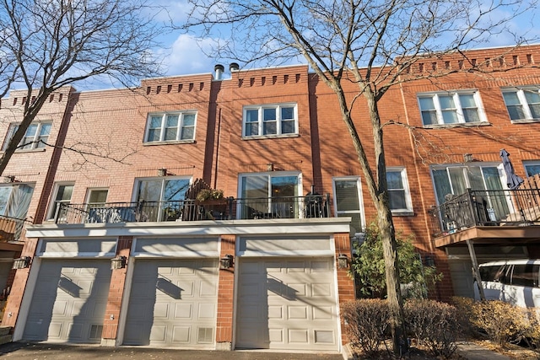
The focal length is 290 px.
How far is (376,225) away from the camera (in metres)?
9.77

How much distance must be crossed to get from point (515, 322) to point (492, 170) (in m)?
6.61

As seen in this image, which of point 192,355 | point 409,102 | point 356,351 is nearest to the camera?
point 356,351

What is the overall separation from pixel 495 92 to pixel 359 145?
28.6 feet

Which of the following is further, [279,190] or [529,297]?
[279,190]

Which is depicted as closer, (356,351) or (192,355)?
(356,351)

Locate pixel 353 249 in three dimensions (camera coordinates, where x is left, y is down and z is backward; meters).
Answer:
(-2.74, 2.26, -9.56)

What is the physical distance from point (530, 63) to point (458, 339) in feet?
38.8

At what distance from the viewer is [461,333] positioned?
6445 millimetres

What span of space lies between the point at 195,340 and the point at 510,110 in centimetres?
1447

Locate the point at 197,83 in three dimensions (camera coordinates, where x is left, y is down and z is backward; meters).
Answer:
(3.42, -4.56, -13.89)

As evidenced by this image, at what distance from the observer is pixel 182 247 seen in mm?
9547

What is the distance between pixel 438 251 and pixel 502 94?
288 inches

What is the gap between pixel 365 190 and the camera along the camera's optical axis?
11109 millimetres

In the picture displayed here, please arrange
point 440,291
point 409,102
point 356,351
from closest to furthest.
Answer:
point 356,351, point 440,291, point 409,102

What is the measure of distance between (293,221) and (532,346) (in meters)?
6.22

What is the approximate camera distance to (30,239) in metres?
10.4

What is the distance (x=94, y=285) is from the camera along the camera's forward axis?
9.84 m

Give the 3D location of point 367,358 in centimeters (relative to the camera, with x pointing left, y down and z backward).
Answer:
(-208, 382, -626)

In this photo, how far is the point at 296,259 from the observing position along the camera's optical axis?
30.2ft

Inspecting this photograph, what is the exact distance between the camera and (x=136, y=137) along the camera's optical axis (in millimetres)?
13336

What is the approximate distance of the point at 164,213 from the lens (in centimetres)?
1142
